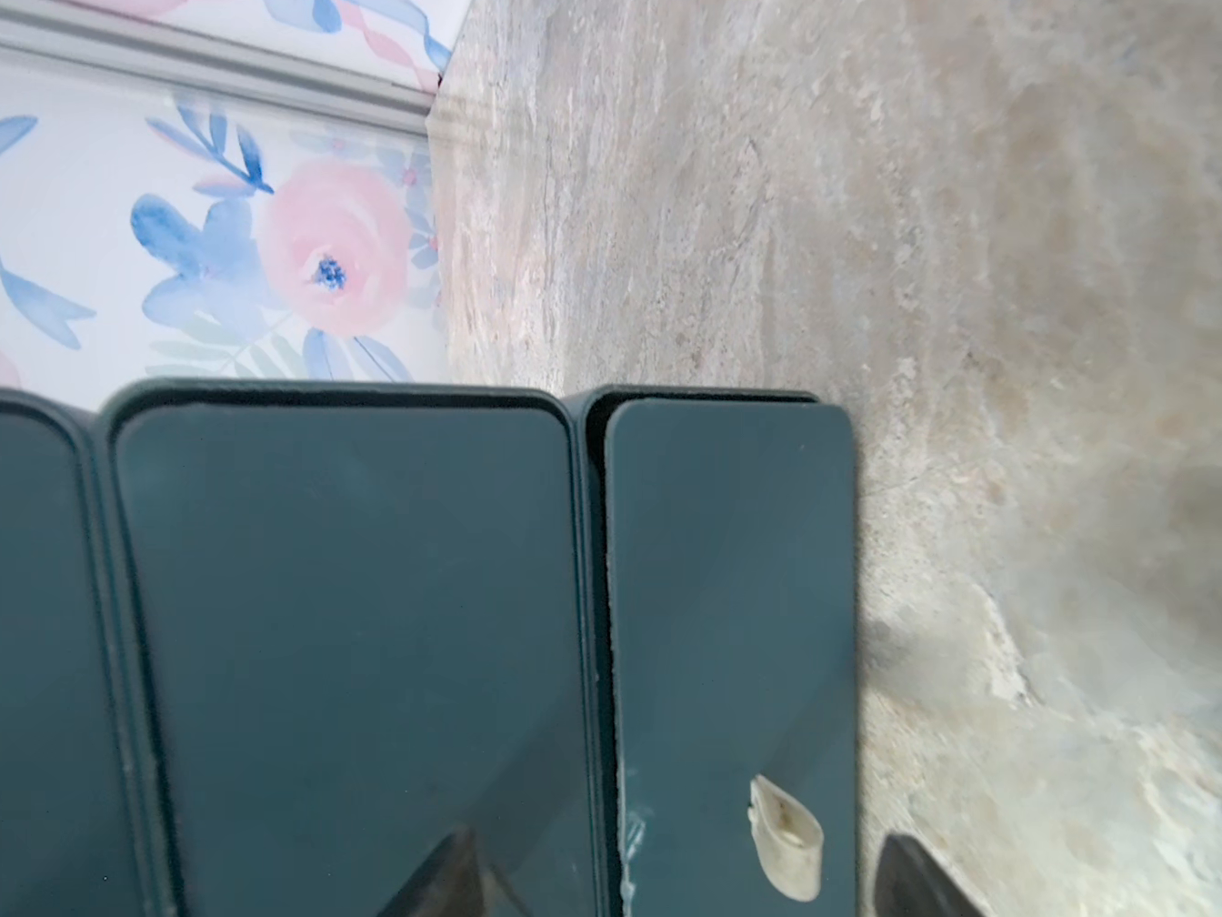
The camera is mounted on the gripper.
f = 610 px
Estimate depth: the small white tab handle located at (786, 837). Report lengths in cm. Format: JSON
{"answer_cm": 13.9}
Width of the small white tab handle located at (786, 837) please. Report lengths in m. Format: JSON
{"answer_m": 0.016}
